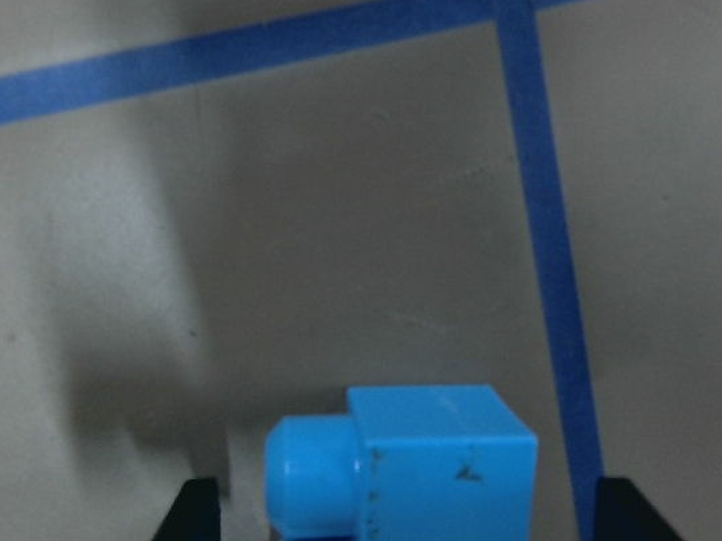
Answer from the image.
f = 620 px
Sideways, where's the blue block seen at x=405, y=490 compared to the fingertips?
left: 0.003 meters

